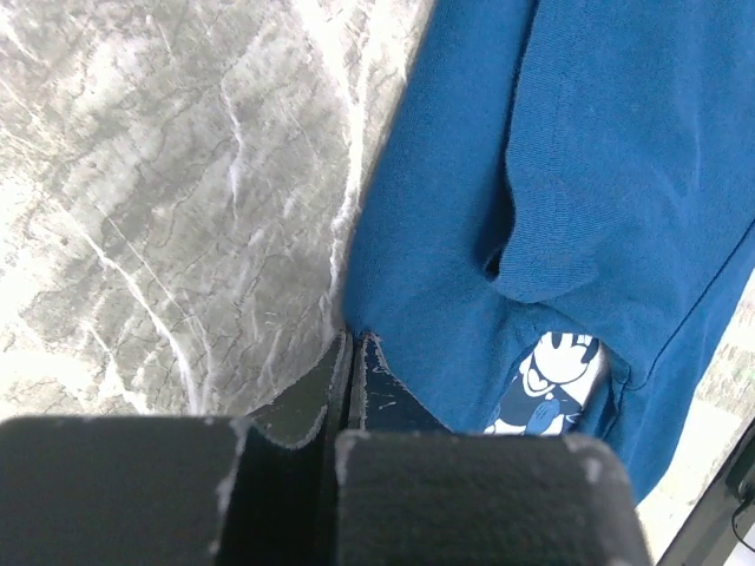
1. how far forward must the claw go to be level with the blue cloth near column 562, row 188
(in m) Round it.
0.05 m more.
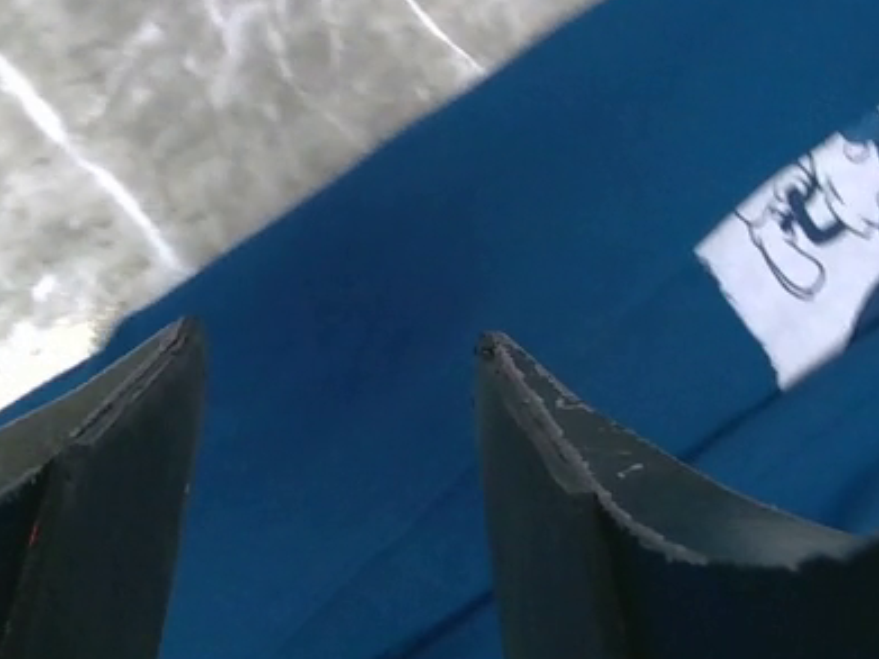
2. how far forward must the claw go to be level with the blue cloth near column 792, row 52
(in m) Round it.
0.16 m more.
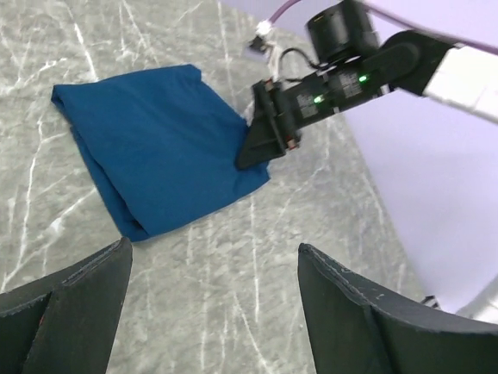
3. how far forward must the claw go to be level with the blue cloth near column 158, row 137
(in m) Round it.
0.27 m more.
